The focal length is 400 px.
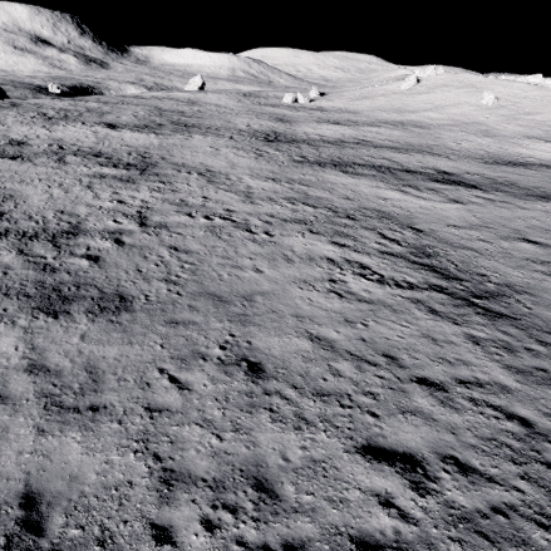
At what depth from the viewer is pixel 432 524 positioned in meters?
6.71

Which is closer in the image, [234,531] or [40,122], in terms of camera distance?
[234,531]

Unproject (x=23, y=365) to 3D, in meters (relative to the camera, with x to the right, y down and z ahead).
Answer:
(-6.64, 2.50, 11.44)

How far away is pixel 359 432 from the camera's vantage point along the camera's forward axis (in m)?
8.89

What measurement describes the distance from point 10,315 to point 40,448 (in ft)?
21.3

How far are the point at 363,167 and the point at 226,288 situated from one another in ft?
91.8

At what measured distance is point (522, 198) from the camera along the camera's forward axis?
3099cm

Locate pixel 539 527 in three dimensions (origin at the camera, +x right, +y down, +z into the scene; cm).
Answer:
(493, 471, 647)

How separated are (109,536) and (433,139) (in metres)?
64.0

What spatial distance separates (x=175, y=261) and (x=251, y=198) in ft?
35.7

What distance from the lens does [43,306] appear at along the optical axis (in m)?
14.3

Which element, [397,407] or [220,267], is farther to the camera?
[220,267]

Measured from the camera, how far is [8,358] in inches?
463

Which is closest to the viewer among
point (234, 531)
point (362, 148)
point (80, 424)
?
point (234, 531)

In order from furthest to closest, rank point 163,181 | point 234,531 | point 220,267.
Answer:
point 163,181 → point 220,267 → point 234,531

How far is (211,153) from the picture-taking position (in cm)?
4168

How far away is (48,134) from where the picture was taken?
4620 cm

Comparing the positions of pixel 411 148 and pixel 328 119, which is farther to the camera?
pixel 328 119

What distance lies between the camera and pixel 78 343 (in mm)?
12411

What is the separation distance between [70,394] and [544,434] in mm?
11643

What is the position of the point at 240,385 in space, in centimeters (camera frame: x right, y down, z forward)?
(-89, 295, 1054)

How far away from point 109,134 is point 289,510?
49.2 meters

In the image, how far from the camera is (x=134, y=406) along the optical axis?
32.5ft
